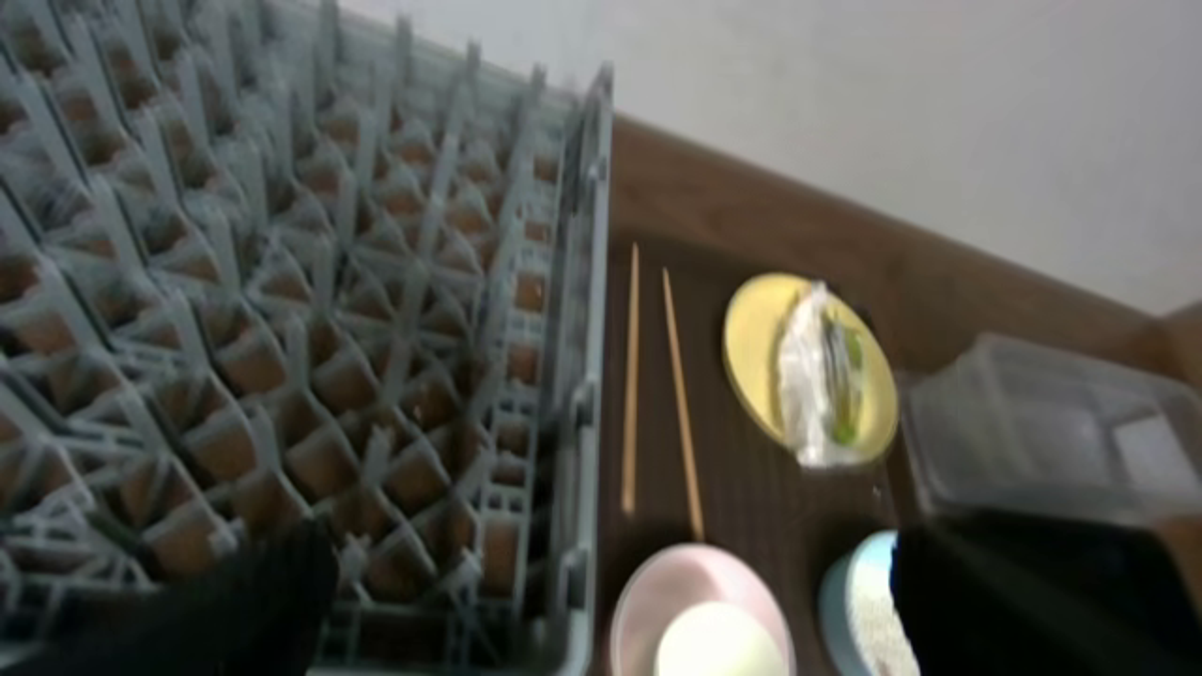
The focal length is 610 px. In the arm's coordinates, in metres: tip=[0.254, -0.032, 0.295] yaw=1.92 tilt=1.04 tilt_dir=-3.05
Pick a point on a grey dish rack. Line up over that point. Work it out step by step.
Grey dish rack: at (307, 198)
Going straight down, the gripper lands at: (385, 649)
Error right in the image ≈ -0.105 m
Error up in the image ≈ 0.282 m
Image right, in the arm's axes = (cos(yaw), sin(yaw)) = (cos(1.92), sin(1.92)) = (-0.342, 0.940)
Image up, in the arm's axes = (-sin(yaw), cos(yaw)) = (-0.940, -0.342)
Move = error right × image right + error up × image up = -0.105 × (-0.342, 0.940) + 0.282 × (-0.940, -0.342) = (-0.229, -0.195) m
Goal = tip + move = (0.254, -0.032) + (-0.229, -0.195) = (0.025, -0.227) m
Distance to move = √((-0.229)² + (-0.195)²) = 0.301 m
Lined up to begin with (within 0.02 m)? 0.301 ≥ 0.02, so no
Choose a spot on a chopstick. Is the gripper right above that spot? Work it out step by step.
Chopstick: at (673, 338)
Going straight down, the gripper lands at: (385, 649)
Error right in the image ≈ 0.192 m
Error up in the image ≈ 0.242 m
Image right, in the arm's axes = (cos(yaw), sin(yaw)) = (cos(1.92), sin(1.92)) = (-0.342, 0.940)
Image up, in the arm's axes = (-sin(yaw), cos(yaw)) = (-0.940, -0.342)
Move = error right × image right + error up × image up = 0.192 × (-0.342, 0.940) + 0.242 × (-0.940, -0.342) = (-0.293, 0.098) m
Goal = tip + move = (0.254, -0.032) + (-0.293, 0.098) = (-0.039, 0.066) m
Distance to move = √((-0.293)² + 0.098²) = 0.309 m
Lined up (within 0.02 m)? 0.309 ≥ 0.02, so no
